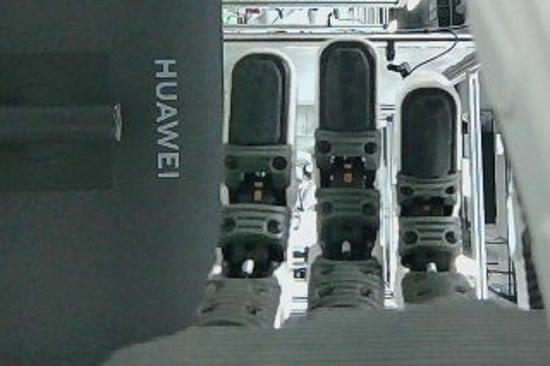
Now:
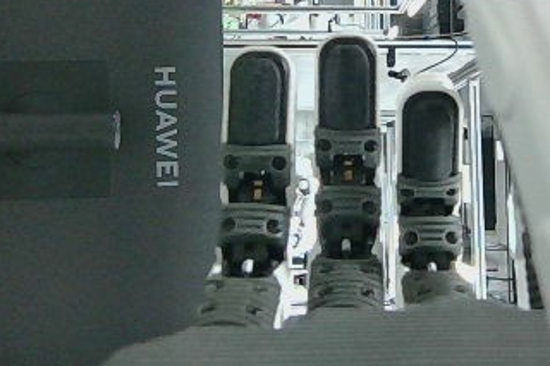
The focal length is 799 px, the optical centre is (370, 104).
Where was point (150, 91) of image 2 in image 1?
[150, 83]
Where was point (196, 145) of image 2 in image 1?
[197, 137]
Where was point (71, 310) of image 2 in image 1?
[73, 301]
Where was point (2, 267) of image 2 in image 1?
[5, 258]
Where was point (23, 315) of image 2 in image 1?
[26, 306]
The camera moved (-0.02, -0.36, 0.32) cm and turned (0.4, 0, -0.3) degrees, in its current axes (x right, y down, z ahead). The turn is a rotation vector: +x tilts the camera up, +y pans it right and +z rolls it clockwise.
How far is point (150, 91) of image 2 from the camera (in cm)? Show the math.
Same point in image 1: (150, 83)
Lens distortion: small
Without the rotation = (150, 83) rotated by (-0.4, 0, 0.3) degrees = (150, 87)
Disparity in y = 87 − 91 = -4 px, too small to triangulate
Depth by eye ≈ 70.9 cm
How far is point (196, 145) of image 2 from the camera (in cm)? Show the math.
Same point in image 1: (197, 137)
Lens distortion: small
Without the rotation = (197, 137) rotated by (-0.4, 0, 0.3) degrees = (197, 142)
Disparity in y = 142 − 145 = -3 px, too small to triangulate
Depth by eye ≈ 71.1 cm
